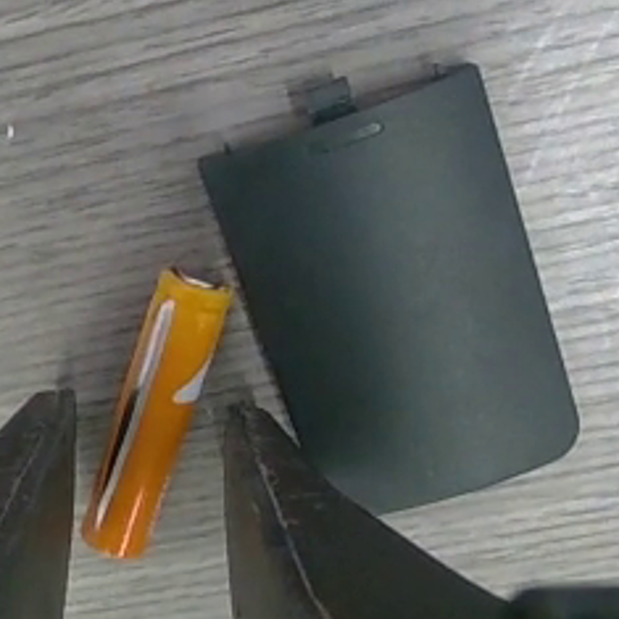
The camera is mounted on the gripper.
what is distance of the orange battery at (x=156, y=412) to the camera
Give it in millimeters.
143 millimeters

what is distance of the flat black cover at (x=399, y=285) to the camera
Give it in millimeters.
138 millimeters

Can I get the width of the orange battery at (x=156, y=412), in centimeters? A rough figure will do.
1 centimeter

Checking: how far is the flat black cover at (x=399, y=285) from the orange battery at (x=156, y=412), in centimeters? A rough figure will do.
4 centimeters

